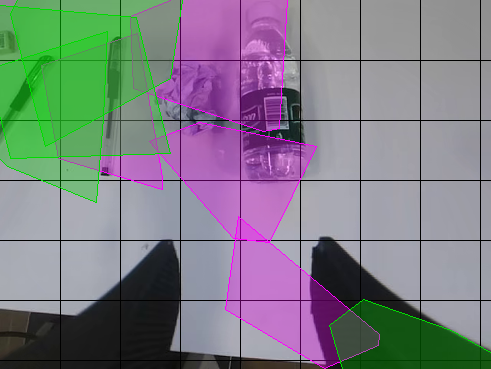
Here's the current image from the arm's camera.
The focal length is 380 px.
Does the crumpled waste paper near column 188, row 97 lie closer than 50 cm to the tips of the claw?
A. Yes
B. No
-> A. Yes
